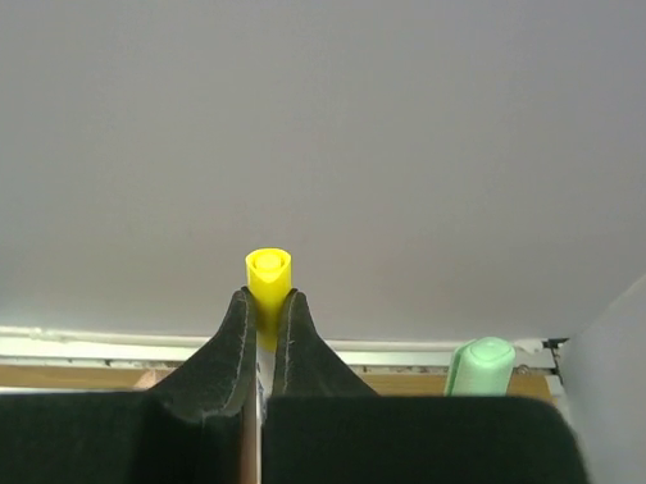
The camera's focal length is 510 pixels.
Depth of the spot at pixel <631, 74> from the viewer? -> 27.3 centimeters or so.
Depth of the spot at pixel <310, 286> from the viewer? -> 44.2 centimeters or so.
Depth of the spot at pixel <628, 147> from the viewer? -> 31.7 centimeters or so.
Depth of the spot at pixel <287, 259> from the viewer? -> 13.7 centimeters or so.
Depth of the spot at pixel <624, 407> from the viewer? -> 46.7 centimeters or so.
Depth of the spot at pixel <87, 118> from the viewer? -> 28.6 centimeters or so.
